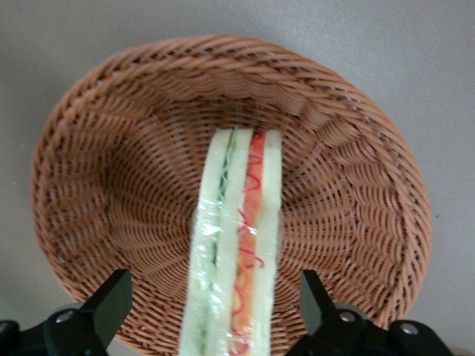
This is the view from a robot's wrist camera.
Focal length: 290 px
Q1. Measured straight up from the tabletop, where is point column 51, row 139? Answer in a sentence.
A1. Relative to the tabletop, the height of point column 51, row 139 is 0.057 metres.

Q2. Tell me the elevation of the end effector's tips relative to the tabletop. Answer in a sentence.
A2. The fingertips are 0.100 metres off the tabletop.

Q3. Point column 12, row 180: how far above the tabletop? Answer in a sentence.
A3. Measured up from the tabletop, point column 12, row 180 is at 0.000 metres.

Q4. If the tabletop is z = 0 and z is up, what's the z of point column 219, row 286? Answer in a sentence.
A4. Measured up from the tabletop, point column 219, row 286 is at 0.105 metres.

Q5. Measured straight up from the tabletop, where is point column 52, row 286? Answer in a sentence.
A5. Point column 52, row 286 is 0.000 metres above the tabletop.

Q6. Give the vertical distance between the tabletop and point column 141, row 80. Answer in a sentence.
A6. Point column 141, row 80 is 0.050 metres above the tabletop.

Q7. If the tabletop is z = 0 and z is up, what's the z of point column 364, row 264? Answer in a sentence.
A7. Measured up from the tabletop, point column 364, row 264 is at 0.029 metres.

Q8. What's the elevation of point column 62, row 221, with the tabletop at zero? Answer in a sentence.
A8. Point column 62, row 221 is 0.044 metres above the tabletop.

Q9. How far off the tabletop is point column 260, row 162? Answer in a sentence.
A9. Measured up from the tabletop, point column 260, row 162 is at 0.053 metres.

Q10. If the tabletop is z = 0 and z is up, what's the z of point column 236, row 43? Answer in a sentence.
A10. Relative to the tabletop, the height of point column 236, row 43 is 0.057 metres.

